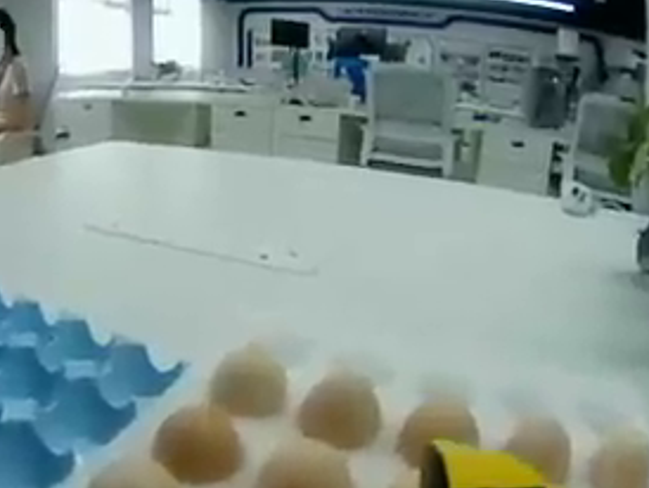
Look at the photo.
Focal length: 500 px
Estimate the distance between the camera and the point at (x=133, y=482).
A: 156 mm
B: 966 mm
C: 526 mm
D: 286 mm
A: 156 mm

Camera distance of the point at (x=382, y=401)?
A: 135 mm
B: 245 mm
B: 245 mm

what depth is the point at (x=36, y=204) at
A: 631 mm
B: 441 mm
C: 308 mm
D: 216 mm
A: 631 mm

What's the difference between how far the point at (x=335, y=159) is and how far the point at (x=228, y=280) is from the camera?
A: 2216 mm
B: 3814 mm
A: 2216 mm

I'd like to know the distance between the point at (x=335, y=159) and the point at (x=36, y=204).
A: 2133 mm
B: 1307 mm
A: 2133 mm

